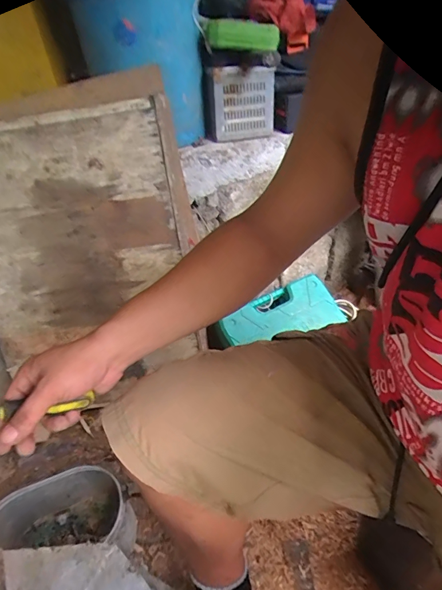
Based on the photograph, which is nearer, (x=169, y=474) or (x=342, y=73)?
(x=342, y=73)

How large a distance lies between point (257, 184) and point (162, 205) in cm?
27.9

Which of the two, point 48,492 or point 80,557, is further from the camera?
point 48,492

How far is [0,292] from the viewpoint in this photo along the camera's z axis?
2.918ft

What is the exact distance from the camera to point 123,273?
85.8 cm

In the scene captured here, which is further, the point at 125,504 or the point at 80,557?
the point at 125,504

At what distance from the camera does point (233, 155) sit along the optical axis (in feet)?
3.03

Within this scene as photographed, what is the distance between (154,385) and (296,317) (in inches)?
27.33

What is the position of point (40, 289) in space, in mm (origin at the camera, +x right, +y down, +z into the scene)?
(-411, -12, 882)

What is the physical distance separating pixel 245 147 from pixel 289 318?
17.54 inches

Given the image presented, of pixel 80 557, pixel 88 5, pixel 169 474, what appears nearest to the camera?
pixel 169 474

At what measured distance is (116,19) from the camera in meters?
0.78

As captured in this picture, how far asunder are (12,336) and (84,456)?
327 millimetres

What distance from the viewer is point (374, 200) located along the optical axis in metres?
0.26

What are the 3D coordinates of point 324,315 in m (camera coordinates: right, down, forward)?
(0.278, 0.056, 1.039)

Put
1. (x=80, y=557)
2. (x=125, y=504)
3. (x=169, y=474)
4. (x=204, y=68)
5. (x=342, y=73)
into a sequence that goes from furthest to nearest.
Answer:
(x=204, y=68) > (x=125, y=504) > (x=80, y=557) > (x=169, y=474) > (x=342, y=73)

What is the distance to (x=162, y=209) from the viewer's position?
2.641 feet

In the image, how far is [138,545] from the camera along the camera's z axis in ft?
2.41

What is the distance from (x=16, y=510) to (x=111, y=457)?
0.737 ft

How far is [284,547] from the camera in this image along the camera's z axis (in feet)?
2.33

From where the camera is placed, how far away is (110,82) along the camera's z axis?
2.664ft

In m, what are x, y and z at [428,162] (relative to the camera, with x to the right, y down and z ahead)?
(0.117, -0.075, 0.218)

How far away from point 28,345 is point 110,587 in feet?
2.19
